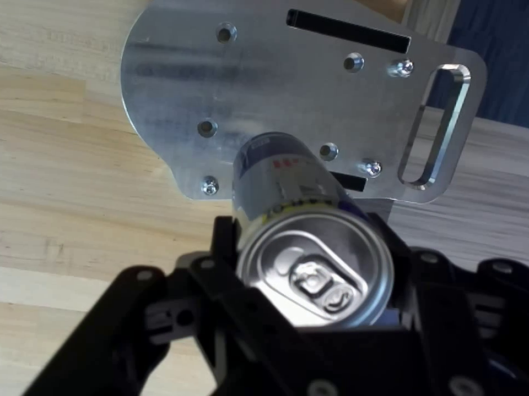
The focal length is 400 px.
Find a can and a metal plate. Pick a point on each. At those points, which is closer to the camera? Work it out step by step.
Can: pixel (314, 259), depth ≈ 14.2 cm
Metal plate: pixel (260, 83), depth ≈ 31.5 cm
Comparison: 14.2 < 31.5
Closer to the camera: can
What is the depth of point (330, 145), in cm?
33.9
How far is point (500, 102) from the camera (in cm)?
114.8
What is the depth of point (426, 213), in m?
1.277
